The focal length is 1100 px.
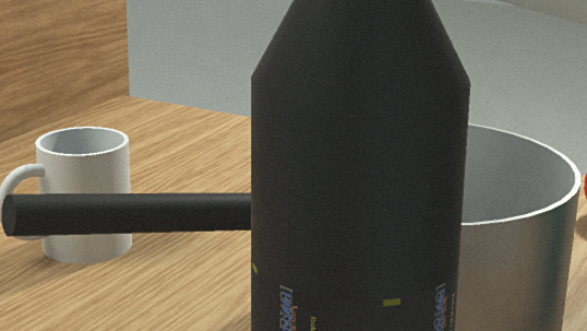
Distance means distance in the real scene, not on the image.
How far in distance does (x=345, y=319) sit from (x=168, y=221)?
0.191 metres

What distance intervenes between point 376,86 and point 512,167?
0.382m

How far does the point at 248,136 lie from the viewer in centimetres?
112.1

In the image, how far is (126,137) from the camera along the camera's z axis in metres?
0.839

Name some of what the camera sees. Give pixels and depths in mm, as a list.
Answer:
- mug [78, 179]: 803 mm
- bottle [357, 178]: 413 mm

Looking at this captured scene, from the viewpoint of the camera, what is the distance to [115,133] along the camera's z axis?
0.853 meters

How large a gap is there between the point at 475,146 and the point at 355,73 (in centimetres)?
39.2

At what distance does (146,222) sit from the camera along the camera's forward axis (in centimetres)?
59.2

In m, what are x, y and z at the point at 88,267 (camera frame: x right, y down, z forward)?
(-0.153, 0.076, 0.820)

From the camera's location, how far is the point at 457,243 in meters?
0.452

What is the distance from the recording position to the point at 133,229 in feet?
1.940

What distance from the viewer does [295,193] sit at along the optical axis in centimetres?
42.4

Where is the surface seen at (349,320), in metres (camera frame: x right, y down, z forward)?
(0.022, 0.061, 0.433)

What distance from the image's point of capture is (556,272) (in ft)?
2.161
